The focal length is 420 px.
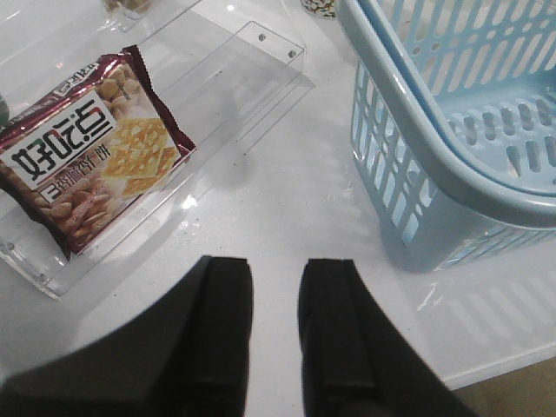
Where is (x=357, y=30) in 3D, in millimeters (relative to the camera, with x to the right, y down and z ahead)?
(49, -100, 269)

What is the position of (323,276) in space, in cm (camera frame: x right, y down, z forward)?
(1.1, 2.1, 10.4)

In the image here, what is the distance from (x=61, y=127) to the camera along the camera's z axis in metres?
0.309

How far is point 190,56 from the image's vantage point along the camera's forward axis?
1.685 ft

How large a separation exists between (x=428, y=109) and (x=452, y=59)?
215mm

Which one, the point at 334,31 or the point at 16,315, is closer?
the point at 16,315

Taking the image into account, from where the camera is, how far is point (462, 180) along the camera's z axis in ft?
0.688

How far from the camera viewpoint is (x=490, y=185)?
205 mm

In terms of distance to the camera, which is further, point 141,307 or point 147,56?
point 147,56

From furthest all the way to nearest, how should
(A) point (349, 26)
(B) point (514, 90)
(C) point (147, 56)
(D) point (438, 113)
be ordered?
(C) point (147, 56)
(B) point (514, 90)
(A) point (349, 26)
(D) point (438, 113)

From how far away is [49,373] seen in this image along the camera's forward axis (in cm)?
6.5

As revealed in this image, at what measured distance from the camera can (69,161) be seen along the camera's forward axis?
12.65 inches

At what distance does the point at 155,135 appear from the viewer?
1.227 ft

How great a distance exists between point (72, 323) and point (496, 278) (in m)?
0.360

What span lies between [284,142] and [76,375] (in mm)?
394

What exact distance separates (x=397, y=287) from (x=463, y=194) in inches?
7.00

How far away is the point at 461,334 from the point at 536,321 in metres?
0.065

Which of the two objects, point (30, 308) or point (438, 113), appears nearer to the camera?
point (438, 113)

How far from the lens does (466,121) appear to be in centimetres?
45.4

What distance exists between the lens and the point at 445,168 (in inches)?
8.45

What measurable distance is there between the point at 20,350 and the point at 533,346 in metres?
0.410

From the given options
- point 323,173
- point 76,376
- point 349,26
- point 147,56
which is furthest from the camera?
point 147,56

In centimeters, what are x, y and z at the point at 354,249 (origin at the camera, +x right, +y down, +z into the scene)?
(6.9, 5.5, 38.7)
